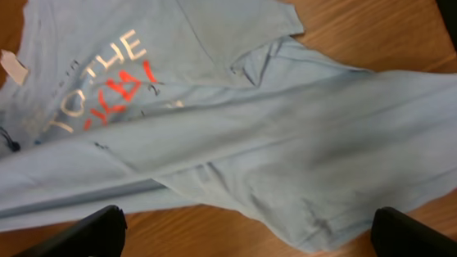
How far am I from the fabric at x=300, y=140, measured at the fingertips in cm? 21.6 centimetres
How far ahead of your fingertips is the small white tag at x=15, y=69, counting only the way the gripper faces in cm? 29.2 centimetres
For alignment with the small white tag at x=15, y=69, what lateral step should the arm take in cm? Left 32.9 centimetres
